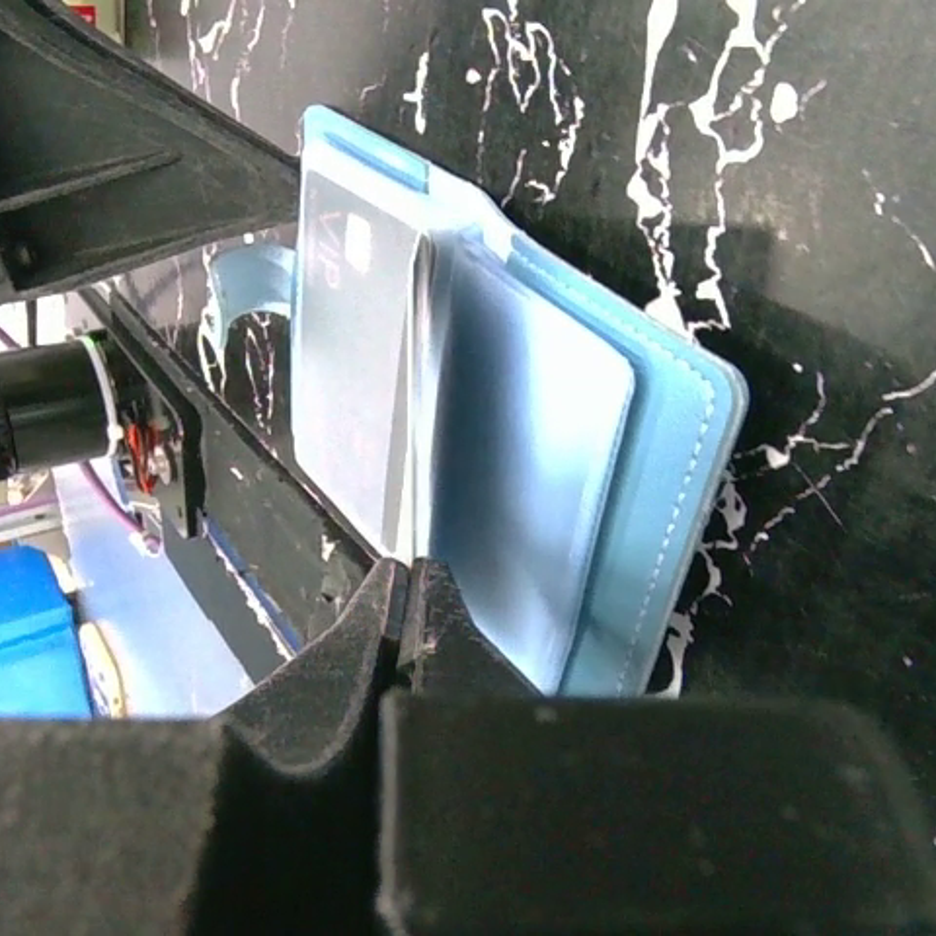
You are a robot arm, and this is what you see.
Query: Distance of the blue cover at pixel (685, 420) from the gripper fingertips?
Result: roughly 5 cm
